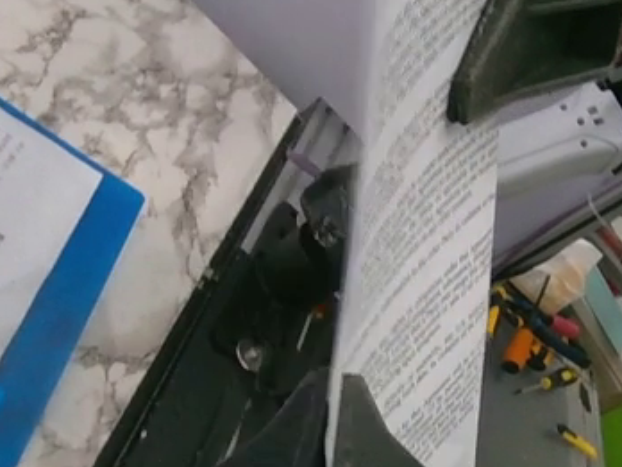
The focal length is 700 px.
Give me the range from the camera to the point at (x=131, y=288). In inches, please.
About 19.8 in.

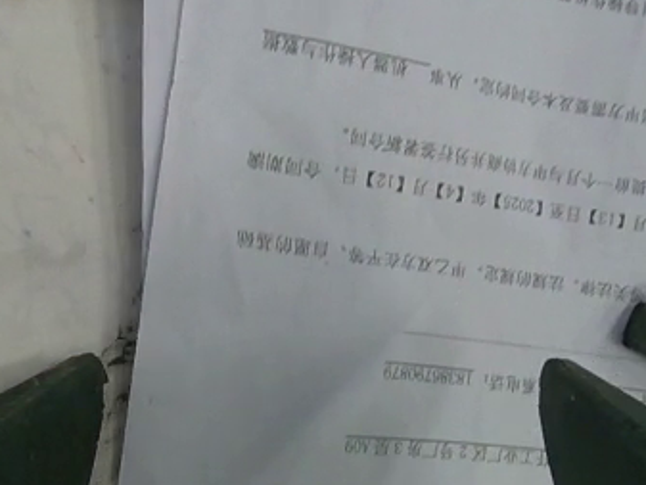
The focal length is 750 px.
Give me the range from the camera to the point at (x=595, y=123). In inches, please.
About 7.3 in.

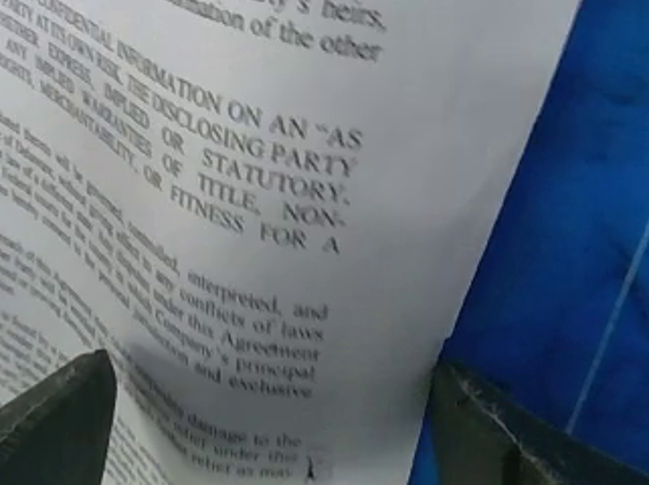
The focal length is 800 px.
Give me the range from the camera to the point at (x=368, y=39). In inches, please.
About 4.8 in.

